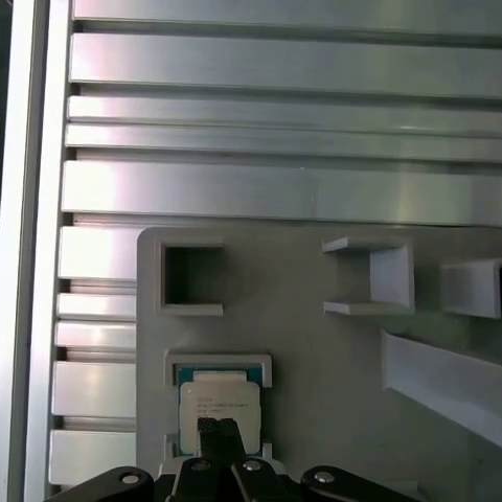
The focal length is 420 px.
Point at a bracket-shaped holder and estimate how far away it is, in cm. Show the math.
Location: (482, 288)
Edges: (487, 259), (487, 317)
Size in pixels = 317 − 259 = 58 px
Real size ≈ 2.9 cm
Depth = focal length × real size / size in pixels = 420 × 2.9 / 58 = 21.0 cm
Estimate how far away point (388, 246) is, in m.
0.204
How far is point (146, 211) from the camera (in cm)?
24.6
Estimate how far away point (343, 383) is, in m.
0.235
